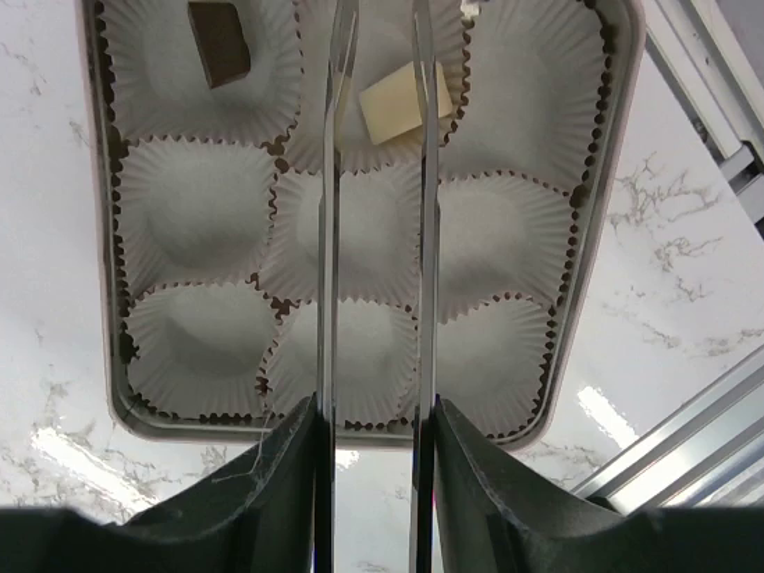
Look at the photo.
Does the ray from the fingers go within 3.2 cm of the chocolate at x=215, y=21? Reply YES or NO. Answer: NO
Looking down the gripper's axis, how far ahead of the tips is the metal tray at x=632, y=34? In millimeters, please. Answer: About 117 mm, forward only.
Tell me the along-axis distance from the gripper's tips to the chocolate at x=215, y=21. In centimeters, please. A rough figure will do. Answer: 13 cm from the fingertips.
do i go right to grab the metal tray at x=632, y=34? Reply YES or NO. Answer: YES
